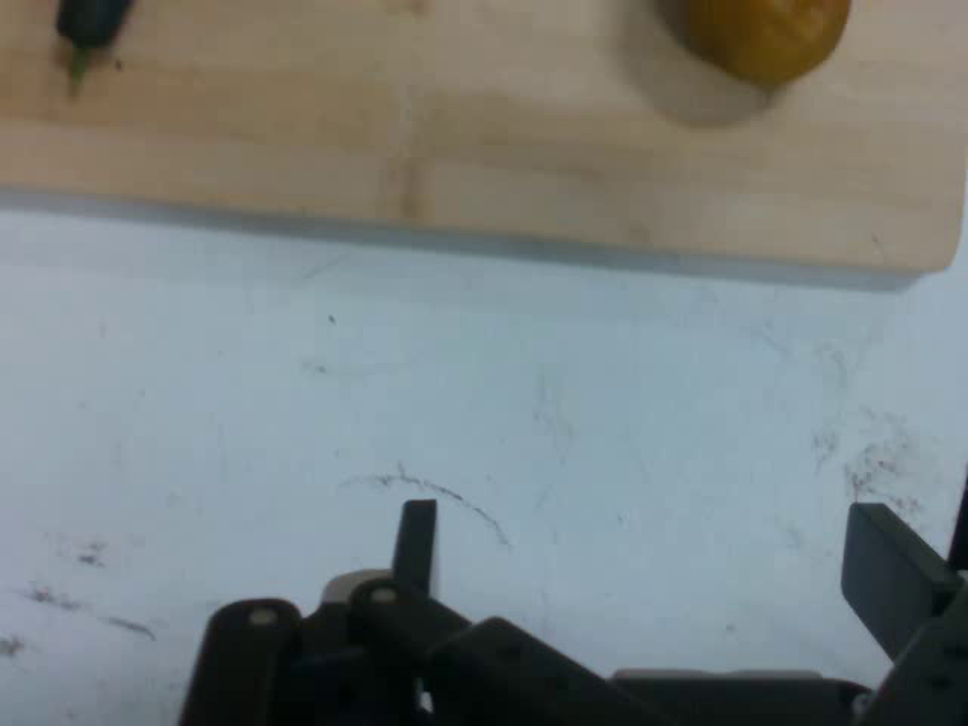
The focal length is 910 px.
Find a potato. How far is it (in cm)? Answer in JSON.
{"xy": [766, 32], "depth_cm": 26.9}
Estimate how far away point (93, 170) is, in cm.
29.6
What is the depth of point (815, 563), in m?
0.34
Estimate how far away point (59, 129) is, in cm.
29.3
